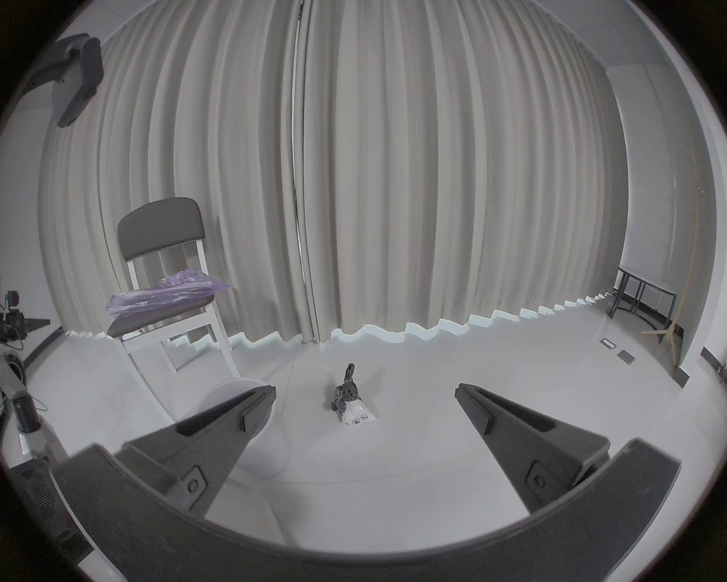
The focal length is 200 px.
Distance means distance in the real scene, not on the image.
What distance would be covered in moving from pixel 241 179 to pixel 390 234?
72.7cm

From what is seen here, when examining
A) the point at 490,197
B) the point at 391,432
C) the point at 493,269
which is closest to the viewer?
the point at 391,432

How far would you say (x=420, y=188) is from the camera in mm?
799

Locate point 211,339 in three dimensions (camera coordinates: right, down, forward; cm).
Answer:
(-93.2, 30.0, 101.3)

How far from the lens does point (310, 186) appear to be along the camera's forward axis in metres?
0.72

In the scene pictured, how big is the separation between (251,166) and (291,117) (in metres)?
0.26

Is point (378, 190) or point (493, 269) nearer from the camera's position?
point (378, 190)

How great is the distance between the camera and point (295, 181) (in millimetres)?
707

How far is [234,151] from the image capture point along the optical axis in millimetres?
658

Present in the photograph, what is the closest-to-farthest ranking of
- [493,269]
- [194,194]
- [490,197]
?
[194,194]
[490,197]
[493,269]

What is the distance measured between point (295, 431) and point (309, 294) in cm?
56.4

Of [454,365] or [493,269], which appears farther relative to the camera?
[493,269]

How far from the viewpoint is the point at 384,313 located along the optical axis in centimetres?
103.8

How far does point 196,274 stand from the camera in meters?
0.59

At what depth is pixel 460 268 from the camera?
978 millimetres

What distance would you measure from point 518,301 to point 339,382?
1.21 m

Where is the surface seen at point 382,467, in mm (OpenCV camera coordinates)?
(57, 506, 447)

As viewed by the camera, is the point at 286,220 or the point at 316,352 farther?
the point at 316,352

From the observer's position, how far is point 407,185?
0.75m

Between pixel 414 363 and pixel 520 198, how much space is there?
105.6 cm

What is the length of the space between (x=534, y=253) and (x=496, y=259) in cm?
31.2

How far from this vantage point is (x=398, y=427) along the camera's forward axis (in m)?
0.57

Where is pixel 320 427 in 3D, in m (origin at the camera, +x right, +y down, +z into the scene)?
(-0.143, 0.462, 0.580)
